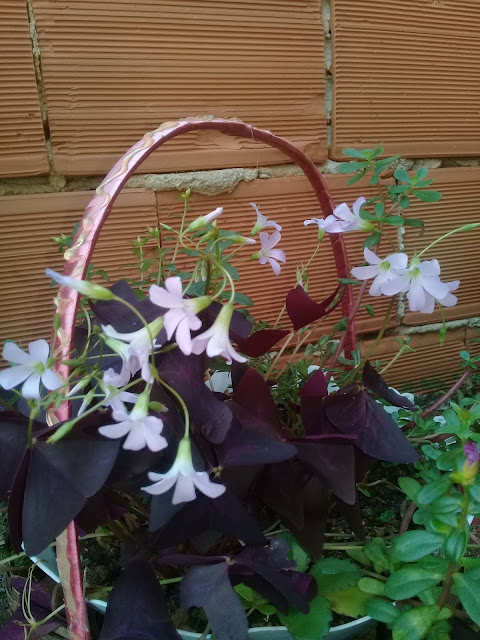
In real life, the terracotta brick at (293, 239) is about 8.7in long.
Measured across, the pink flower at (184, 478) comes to 1.0in.
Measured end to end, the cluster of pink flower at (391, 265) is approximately 2.9in.
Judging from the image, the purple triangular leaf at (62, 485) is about 2.1in long.
